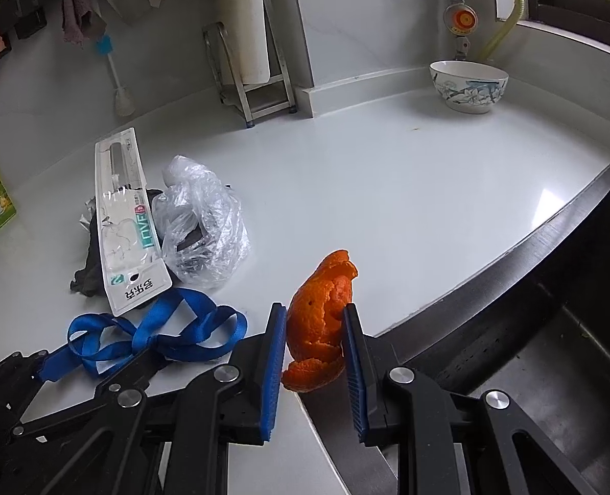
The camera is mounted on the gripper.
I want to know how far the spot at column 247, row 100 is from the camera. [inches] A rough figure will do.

16 inches

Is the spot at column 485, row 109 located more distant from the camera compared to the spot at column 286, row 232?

yes

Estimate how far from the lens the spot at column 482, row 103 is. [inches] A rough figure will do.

13 inches

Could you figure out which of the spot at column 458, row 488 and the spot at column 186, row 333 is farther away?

the spot at column 186, row 333

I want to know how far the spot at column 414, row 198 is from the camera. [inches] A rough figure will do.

10 inches

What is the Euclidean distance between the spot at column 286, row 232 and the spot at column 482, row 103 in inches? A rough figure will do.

13 inches

